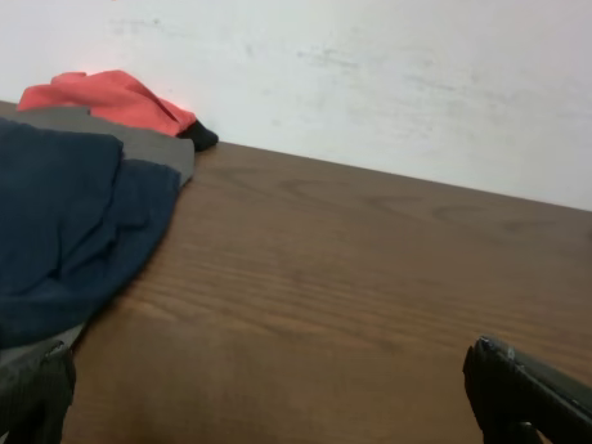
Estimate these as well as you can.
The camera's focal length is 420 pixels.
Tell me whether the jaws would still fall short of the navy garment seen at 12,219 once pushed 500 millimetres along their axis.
No
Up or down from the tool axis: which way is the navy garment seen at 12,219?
Down
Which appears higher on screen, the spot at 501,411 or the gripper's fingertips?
The gripper's fingertips
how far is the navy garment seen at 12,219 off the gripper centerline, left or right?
193 millimetres to the left
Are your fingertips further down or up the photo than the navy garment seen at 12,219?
Down
